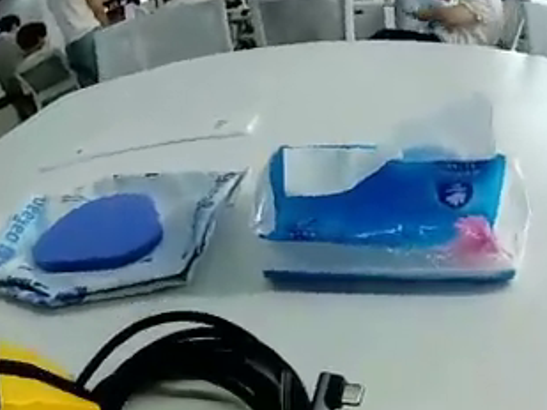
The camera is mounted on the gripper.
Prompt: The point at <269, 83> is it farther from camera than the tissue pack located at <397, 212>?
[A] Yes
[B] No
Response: [A] Yes

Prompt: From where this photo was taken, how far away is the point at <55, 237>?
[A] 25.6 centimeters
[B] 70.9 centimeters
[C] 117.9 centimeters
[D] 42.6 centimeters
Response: [A] 25.6 centimeters

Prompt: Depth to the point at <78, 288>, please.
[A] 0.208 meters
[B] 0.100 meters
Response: [A] 0.208 meters

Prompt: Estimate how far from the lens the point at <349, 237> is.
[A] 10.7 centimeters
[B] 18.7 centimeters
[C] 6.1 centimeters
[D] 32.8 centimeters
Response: [B] 18.7 centimeters

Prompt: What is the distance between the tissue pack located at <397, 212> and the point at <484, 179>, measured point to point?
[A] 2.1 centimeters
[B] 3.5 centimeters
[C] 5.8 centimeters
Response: [C] 5.8 centimeters

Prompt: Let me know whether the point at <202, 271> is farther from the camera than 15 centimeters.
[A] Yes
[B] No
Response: [A] Yes

